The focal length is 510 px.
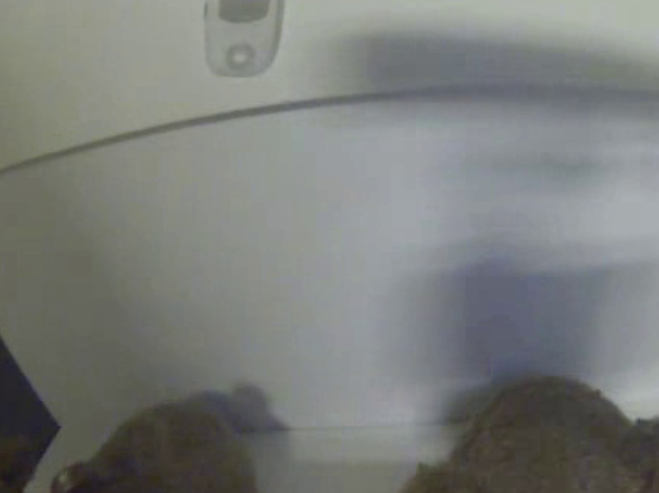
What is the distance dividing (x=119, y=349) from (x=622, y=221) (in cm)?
21.5

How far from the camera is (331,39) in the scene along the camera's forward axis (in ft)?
0.478

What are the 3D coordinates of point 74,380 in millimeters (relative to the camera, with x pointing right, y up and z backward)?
(-136, -70, -234)

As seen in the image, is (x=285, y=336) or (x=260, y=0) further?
(x=285, y=336)

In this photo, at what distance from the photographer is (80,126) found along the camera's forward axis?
0.553 feet

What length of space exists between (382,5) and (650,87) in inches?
3.45

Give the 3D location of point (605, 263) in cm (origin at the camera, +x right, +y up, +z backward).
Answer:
(9.7, -0.4, -16.3)

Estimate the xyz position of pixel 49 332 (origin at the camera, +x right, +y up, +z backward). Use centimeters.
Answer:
(-13.8, -3.9, -21.9)

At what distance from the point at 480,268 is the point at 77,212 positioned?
0.155 meters

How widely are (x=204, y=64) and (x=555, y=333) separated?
6.64 inches

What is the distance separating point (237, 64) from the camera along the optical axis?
0.153 m

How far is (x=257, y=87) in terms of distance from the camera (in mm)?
155

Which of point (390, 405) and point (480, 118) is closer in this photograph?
point (480, 118)

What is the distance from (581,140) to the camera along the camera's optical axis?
0.145 metres

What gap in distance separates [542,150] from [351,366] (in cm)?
12.0

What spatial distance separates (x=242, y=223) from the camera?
178 millimetres

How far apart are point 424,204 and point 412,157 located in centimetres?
1.9

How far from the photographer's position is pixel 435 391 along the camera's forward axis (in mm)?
201

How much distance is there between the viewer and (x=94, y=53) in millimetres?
155

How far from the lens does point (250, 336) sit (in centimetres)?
20.2
